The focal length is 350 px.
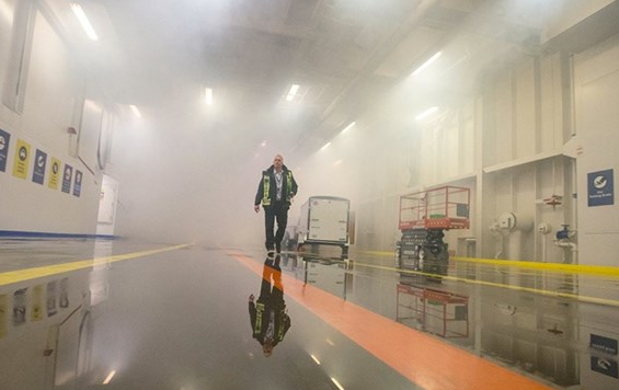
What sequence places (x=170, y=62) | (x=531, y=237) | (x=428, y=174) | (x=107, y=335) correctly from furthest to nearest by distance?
(x=428, y=174) → (x=170, y=62) → (x=531, y=237) → (x=107, y=335)

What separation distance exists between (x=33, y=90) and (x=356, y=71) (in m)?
8.72

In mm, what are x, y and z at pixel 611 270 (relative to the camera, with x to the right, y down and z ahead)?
(5191, 1304, 6413)

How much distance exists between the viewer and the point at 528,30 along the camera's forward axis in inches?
331

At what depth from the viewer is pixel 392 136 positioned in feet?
49.6

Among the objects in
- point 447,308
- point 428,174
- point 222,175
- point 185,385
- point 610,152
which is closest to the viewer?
point 185,385

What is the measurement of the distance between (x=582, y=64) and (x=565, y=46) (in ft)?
1.98

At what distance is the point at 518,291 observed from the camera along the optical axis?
262 cm

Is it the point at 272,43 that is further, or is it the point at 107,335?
the point at 272,43

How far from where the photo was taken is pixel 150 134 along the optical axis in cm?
1752

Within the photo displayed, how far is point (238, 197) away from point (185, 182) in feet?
11.1

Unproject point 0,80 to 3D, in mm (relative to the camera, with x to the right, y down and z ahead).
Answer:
(-6353, -2353, 6880)

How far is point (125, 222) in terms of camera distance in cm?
1770

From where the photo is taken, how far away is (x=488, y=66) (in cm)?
1007

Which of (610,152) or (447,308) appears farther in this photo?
(610,152)

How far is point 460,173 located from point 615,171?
4.83m

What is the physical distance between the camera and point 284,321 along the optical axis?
115cm

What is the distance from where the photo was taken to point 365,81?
438 inches

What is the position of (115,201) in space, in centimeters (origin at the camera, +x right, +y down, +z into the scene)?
(-955, 30, 1667)

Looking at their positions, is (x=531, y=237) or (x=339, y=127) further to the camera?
(x=339, y=127)

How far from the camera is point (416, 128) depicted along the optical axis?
13.8 m

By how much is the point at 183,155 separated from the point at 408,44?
13.4 meters

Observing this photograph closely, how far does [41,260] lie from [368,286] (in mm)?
2507
